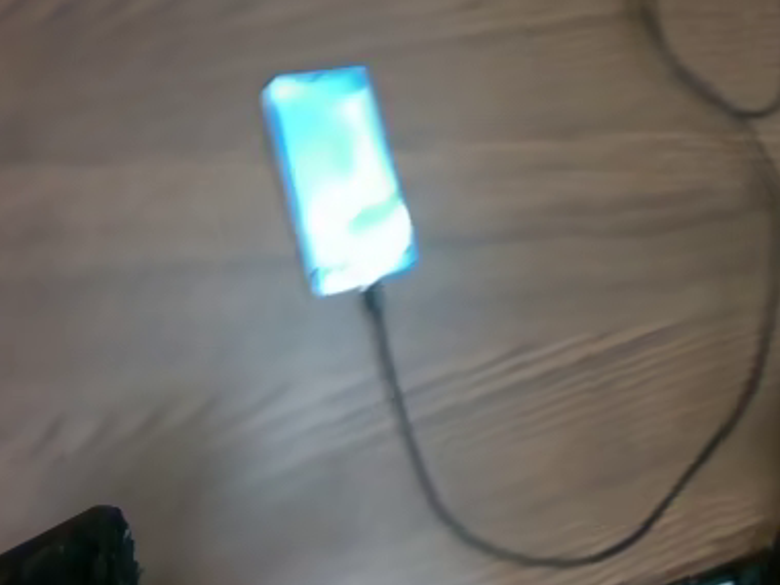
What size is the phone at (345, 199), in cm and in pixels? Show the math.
Physical size ≈ 16.1 cm
Edges: (310, 73), (369, 285)
Size in pixels = √((369 − 310)² + (285 − 73)²) = 220 px
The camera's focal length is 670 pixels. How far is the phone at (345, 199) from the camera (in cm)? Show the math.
Depth = focal length × physical size ÷ size in pixels = 670 × 16.1 ÷ 220 = 49.0 cm
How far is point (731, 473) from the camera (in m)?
0.560
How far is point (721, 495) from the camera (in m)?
0.554
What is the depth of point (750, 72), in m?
0.633
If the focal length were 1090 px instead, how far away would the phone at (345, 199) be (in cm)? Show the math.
Depth = focal length × physical size ÷ size in pixels = 1090 × 16.1 ÷ 220 = 79.8 cm
